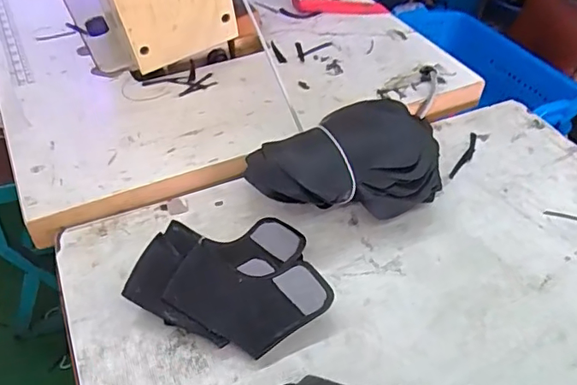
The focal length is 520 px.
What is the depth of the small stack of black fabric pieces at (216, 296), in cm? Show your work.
Edge pixels: (122, 293), (334, 293)
Physical span ≈ 18.1 cm
Span in the image = 334 - 122 = 212 px
Depth = focal length × physical span / span in the image = 520 × 18.1 / 212 = 44.4 cm
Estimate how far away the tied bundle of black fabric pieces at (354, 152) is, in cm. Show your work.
Edge pixels: (265, 196), (430, 125)
Physical span ≈ 18.0 cm
Span in the image = √((430 - 265)² + (196 - 125)²) = 180 px
Depth = focal length × physical span / span in the image = 520 × 18.0 / 180 = 52.0 cm
